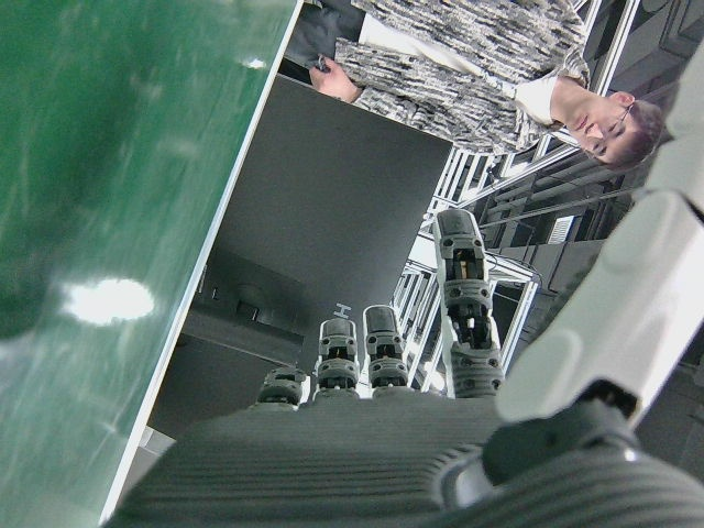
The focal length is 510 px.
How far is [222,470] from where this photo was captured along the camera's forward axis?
3.04 inches

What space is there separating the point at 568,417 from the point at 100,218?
10.4cm

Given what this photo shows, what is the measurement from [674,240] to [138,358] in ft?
0.605

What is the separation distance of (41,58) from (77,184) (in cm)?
3.0

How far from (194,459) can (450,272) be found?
13.2 centimetres

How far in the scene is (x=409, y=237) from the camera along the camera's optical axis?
0.599 metres

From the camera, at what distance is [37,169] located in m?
0.085

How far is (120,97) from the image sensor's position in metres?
0.106

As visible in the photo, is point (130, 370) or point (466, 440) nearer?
point (466, 440)

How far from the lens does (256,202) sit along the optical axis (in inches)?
24.07

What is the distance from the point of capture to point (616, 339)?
0.222 feet

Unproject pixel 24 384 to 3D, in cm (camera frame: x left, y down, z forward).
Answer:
(7.0, 2.5, 10.8)

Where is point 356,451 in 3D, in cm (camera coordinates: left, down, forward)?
(-0.1, 2.9, 8.0)

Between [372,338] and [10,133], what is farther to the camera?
[372,338]

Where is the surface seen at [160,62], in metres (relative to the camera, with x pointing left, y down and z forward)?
(0.045, -0.048, 0.119)

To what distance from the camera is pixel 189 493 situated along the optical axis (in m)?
0.074

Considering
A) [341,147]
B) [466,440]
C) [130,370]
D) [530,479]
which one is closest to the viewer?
[530,479]

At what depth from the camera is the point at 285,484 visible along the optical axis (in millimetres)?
74

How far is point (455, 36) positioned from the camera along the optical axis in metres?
1.139

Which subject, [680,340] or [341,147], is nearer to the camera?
[680,340]

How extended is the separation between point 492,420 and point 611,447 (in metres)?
0.026

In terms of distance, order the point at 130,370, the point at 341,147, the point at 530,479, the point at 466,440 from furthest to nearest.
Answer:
the point at 341,147 → the point at 130,370 → the point at 466,440 → the point at 530,479

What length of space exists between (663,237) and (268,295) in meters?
0.585
